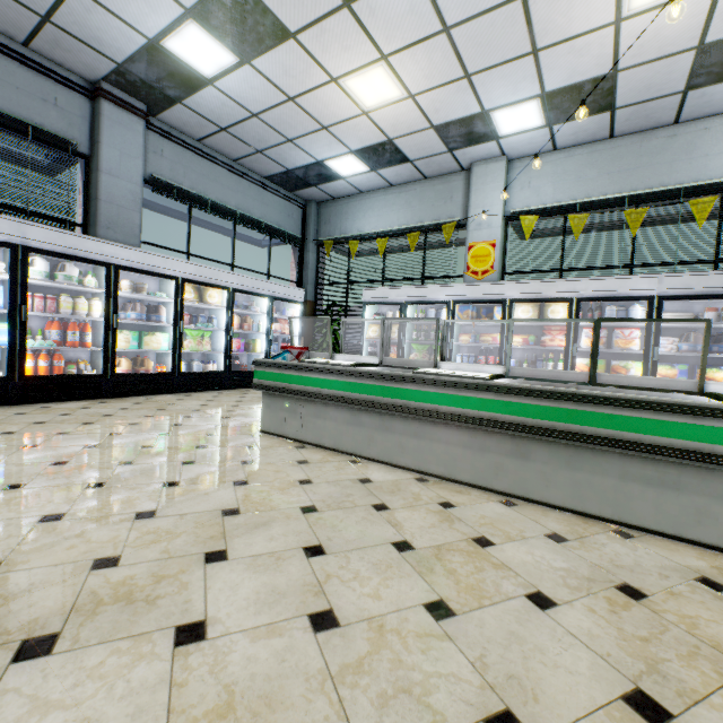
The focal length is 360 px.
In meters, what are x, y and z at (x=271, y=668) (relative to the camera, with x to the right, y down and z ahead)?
(-0.27, 0.92, 1.09)

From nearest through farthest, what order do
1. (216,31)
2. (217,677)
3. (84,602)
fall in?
(217,677), (84,602), (216,31)

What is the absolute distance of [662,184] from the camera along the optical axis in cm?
611

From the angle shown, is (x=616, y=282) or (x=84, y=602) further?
(x=616, y=282)

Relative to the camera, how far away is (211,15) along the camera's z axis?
14.8 ft

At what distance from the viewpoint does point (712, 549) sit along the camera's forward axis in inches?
77.2

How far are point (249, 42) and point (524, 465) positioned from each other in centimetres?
617

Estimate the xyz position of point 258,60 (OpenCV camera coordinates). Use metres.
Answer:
(-1.48, -4.32, 5.19)

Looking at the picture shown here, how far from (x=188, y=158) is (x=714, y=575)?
30.1 feet

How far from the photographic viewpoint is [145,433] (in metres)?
3.62

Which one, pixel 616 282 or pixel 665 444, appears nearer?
pixel 665 444

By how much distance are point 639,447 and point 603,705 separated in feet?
4.75

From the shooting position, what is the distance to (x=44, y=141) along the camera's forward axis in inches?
217

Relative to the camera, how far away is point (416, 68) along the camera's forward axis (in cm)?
516

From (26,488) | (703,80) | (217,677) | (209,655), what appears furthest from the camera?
(703,80)

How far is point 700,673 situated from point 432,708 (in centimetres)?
91

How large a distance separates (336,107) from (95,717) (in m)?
7.36

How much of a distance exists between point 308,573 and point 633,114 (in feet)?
26.2

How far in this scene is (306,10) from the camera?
4.37m

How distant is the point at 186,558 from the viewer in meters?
1.61

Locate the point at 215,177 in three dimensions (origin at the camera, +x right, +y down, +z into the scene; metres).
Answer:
(-3.16, -3.97, 7.81)

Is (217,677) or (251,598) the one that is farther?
(251,598)

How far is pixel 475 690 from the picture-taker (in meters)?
1.06
